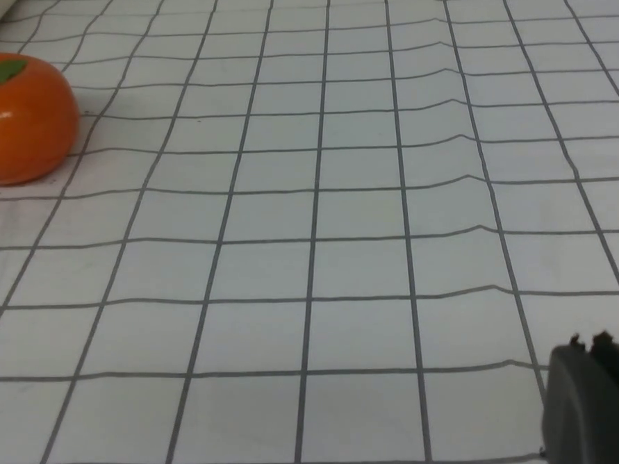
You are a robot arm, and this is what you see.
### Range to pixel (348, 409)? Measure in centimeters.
I'd say 24.5 centimeters.

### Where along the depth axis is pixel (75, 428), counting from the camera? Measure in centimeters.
The camera is 25.1 centimeters from pixel (75, 428).

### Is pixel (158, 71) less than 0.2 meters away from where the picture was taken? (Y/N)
N.

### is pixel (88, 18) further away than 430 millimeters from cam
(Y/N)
Y.

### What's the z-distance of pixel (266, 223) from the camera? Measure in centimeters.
It's 33.1 centimeters away.

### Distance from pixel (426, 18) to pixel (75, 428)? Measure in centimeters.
It's about 39.3 centimeters.

